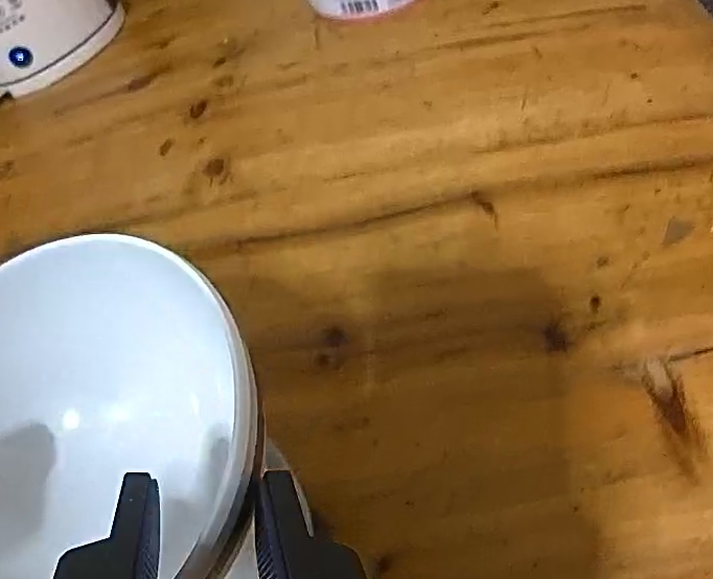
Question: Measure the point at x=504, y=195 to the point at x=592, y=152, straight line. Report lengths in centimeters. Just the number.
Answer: 5.3

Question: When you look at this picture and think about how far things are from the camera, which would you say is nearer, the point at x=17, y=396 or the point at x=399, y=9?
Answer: point at x=17, y=396

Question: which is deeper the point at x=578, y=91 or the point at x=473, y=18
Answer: point at x=473, y=18

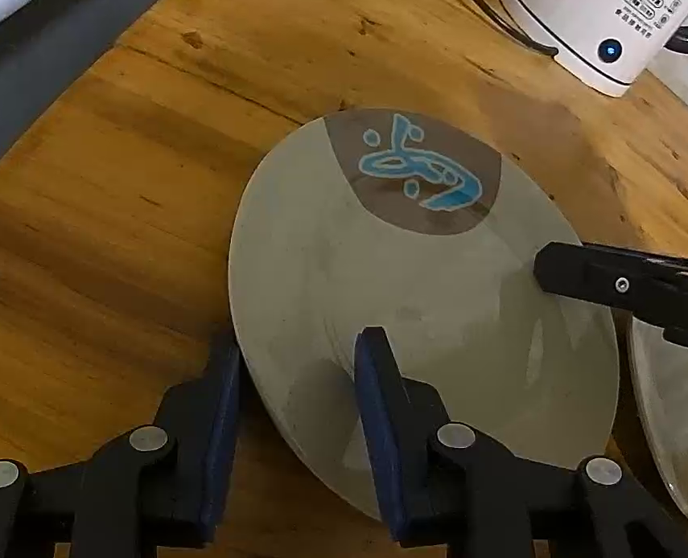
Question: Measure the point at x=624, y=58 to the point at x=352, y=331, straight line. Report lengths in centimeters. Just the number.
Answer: 33.2

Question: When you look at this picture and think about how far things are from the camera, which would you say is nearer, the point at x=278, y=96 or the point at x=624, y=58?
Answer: point at x=278, y=96

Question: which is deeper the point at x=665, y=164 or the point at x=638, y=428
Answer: point at x=665, y=164

